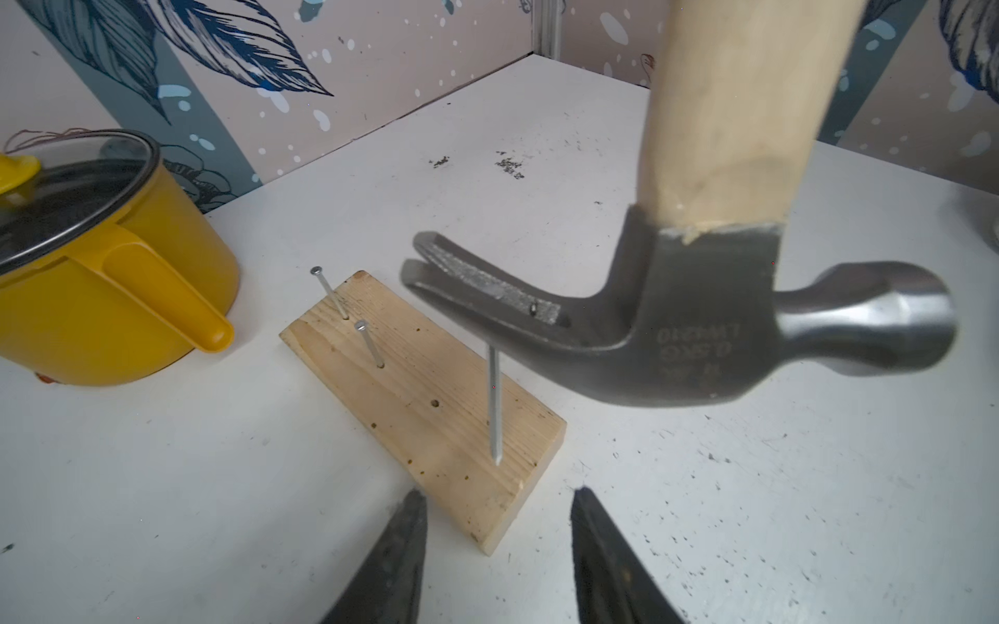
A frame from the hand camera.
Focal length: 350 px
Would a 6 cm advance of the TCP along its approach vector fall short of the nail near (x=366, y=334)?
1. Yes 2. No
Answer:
1
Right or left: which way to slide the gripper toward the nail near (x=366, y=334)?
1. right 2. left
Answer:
2
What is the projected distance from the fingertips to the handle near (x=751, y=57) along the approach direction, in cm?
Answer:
0.7 cm
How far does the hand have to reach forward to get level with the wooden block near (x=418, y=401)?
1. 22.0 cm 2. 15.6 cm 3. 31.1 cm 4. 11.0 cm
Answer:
4
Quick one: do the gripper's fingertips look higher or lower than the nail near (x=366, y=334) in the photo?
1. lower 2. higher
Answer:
1
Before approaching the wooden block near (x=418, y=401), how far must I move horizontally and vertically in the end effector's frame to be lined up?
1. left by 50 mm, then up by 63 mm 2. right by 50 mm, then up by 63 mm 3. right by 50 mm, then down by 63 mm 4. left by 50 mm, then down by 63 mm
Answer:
4
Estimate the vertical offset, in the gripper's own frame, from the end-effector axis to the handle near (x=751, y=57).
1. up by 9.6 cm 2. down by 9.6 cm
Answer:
1
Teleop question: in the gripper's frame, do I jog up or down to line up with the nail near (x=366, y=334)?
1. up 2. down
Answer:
2
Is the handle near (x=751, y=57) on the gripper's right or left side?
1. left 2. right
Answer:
2
